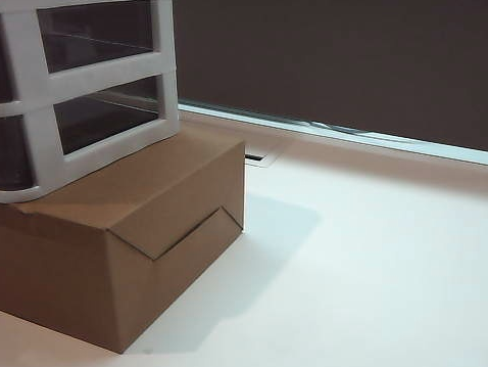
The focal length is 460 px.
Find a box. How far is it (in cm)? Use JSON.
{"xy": [88, 261], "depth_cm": 26.6}
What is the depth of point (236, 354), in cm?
30.6
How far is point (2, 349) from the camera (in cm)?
29.2
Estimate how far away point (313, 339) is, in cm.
32.4
